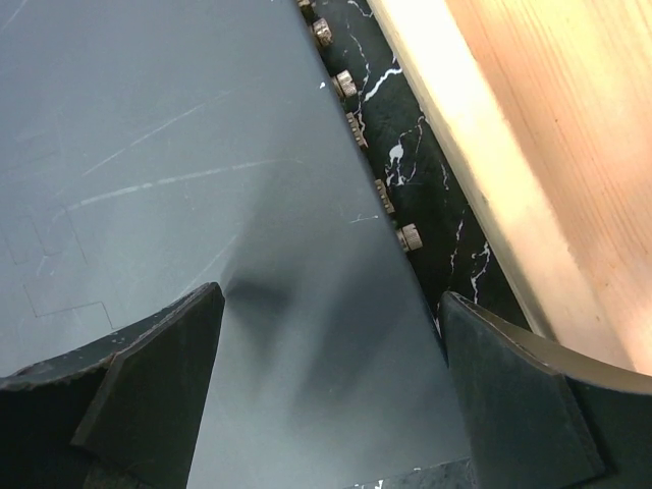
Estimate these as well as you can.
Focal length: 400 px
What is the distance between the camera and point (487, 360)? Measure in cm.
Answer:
10.1
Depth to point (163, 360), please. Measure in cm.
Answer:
9.8
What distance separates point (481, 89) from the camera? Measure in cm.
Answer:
12.0
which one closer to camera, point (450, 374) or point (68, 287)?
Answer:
point (450, 374)
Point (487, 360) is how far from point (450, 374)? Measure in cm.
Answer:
4.3
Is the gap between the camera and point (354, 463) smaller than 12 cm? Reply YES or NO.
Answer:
NO
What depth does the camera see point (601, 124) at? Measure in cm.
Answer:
15.4
